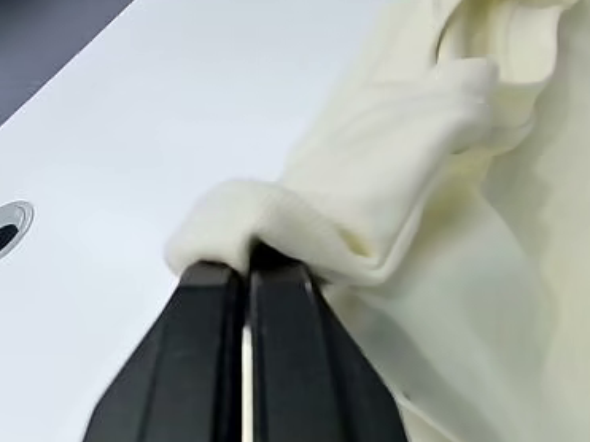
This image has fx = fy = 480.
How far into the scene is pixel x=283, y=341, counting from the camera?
The z-distance from the camera to pixel x=283, y=341 is 3 in.
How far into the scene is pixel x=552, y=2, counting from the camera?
The z-distance from the camera to pixel x=552, y=2 is 9 in.
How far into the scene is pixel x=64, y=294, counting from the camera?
The z-distance from the camera to pixel x=64, y=294 is 11 in.
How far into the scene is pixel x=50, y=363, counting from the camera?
The z-distance from the camera to pixel x=50, y=363 is 10 in.
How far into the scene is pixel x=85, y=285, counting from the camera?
The z-distance from the camera to pixel x=85, y=285 is 11 in.
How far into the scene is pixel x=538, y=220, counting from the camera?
The z-distance from the camera to pixel x=538, y=220 is 7 in.
